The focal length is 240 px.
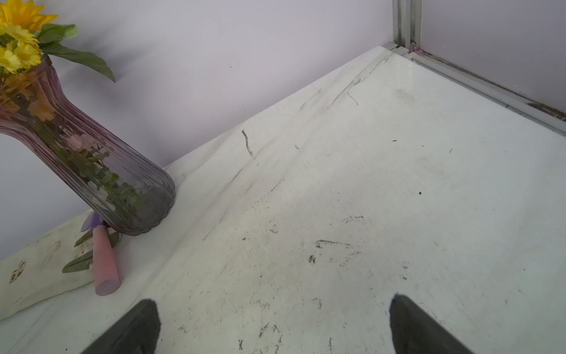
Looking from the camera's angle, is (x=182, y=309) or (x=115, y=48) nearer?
(x=182, y=309)

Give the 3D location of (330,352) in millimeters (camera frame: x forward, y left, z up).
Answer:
(198, -37, -129)

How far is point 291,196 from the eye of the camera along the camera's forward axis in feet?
0.99

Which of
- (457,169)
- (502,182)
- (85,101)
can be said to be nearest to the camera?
(502,182)

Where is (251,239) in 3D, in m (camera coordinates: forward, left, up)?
(0.284, 0.038, -0.067)

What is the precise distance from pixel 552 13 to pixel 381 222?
275 millimetres

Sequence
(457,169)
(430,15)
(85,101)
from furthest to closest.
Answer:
(430,15) → (85,101) → (457,169)

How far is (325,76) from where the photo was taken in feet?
1.40

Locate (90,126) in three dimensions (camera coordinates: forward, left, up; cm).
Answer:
(27.3, 22.7, 5.5)

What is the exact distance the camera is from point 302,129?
366 mm

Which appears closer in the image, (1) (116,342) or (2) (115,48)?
(1) (116,342)

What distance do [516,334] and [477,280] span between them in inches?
1.35

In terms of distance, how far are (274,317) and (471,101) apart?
0.31m

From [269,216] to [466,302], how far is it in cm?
18.9

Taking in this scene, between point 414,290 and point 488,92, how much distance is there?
0.887 feet

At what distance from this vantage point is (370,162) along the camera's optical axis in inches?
11.49

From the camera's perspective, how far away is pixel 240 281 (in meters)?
0.26

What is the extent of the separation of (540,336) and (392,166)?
160mm

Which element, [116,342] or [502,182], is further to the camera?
[502,182]

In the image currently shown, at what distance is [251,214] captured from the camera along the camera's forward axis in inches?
12.00

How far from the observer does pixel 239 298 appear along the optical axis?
0.25m

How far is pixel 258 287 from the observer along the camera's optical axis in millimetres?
248

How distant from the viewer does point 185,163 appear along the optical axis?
16.44 inches
